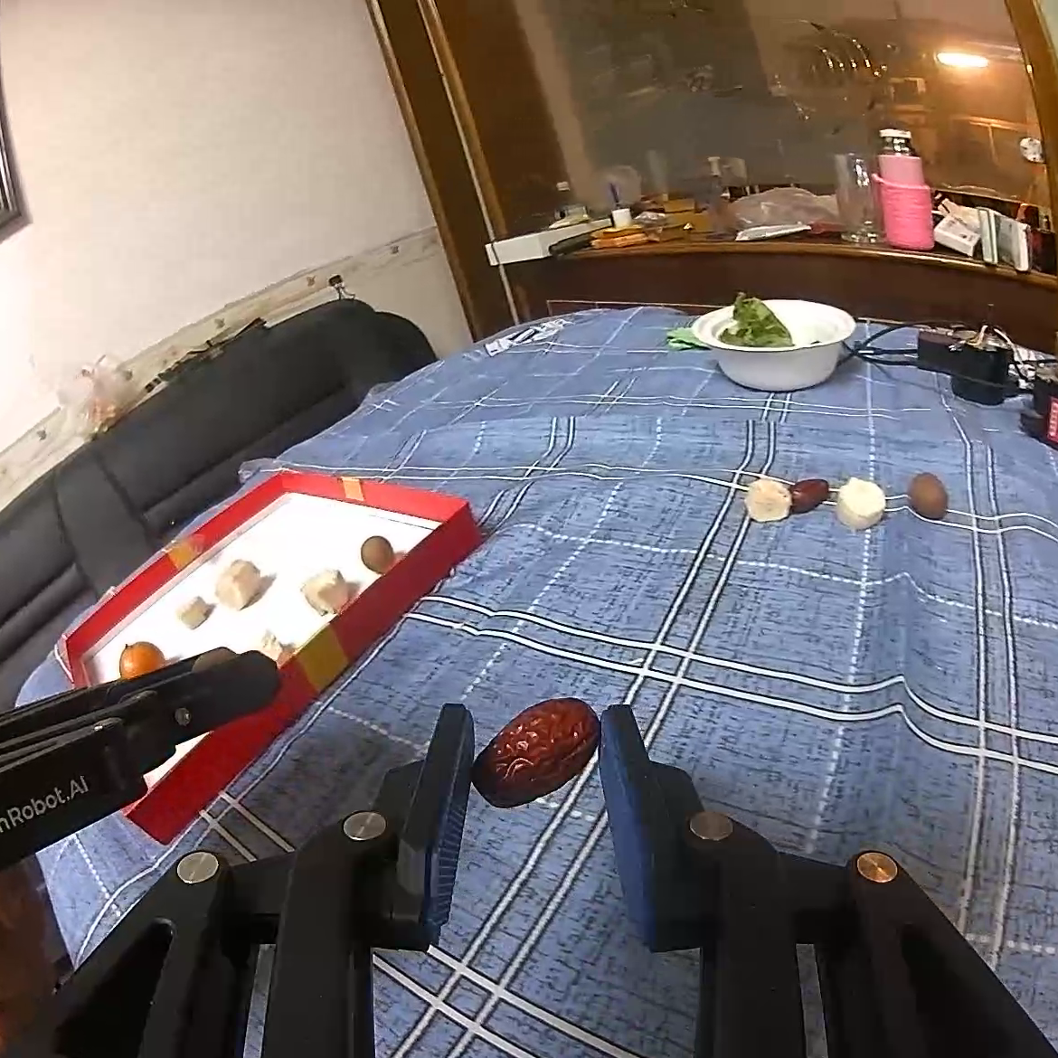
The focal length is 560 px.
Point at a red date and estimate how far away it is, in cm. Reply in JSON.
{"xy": [542, 749], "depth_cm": 11.3}
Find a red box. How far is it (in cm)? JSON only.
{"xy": [195, 773], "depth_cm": 21.8}
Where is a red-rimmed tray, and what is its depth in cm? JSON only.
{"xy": [296, 524], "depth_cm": 43.3}
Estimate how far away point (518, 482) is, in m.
0.397
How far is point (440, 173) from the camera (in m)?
1.205
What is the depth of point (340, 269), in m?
1.390
